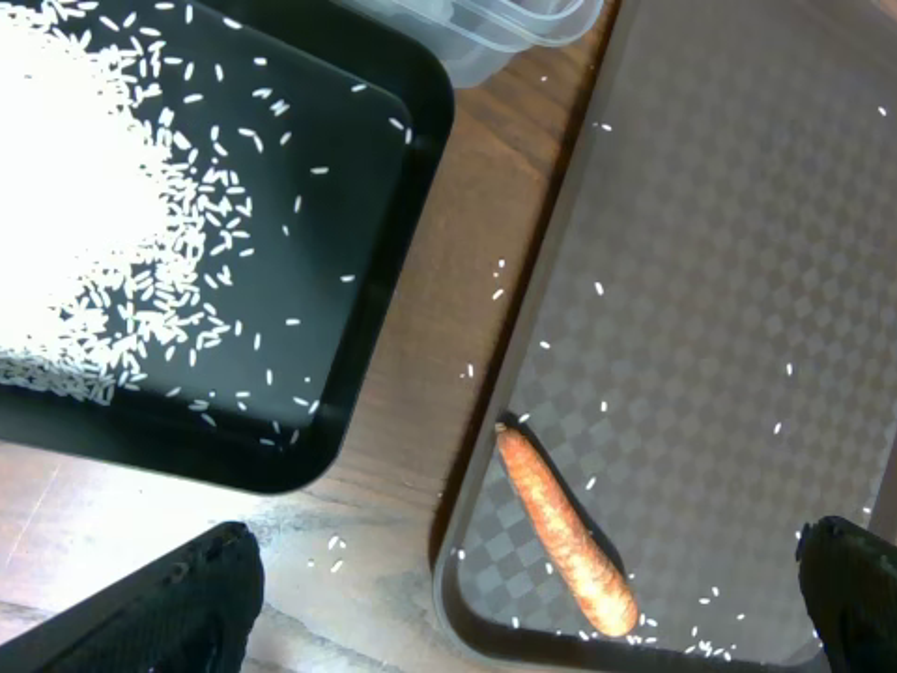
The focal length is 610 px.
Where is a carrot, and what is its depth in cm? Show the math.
Position in the image: (589, 572)
Edges: (499, 424), (625, 632)
Size in the image = √((625 - 499)² + (632 - 424)²) = 243 px
Real size ≈ 12.6 cm
Depth = focal length × real size / size in the image = 610 × 12.6 / 243 = 31.6 cm
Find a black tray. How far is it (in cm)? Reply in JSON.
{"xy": [772, 217], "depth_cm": 35.2}
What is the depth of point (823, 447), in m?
0.379
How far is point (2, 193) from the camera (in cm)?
22.5
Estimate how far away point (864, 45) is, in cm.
36.6
